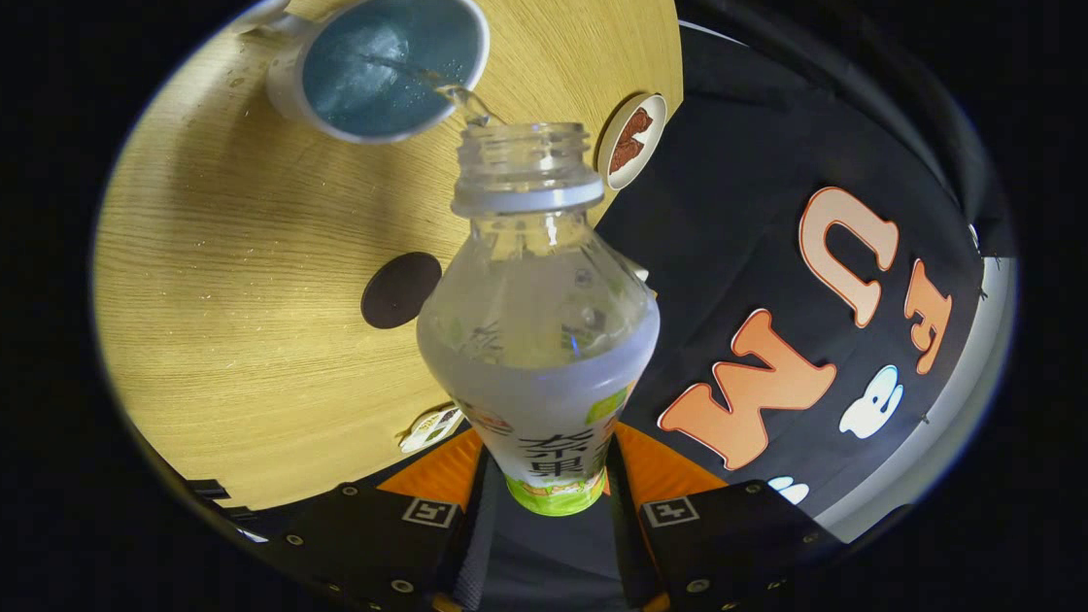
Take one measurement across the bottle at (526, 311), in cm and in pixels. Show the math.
Actual span ≈ 5.8 cm
Edges: (434, 289), (656, 343)
Apparent span = √((656 - 434)² + (343 - 289)²) = 228 px
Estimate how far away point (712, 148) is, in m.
0.630
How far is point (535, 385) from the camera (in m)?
0.064
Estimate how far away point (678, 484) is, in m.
0.083
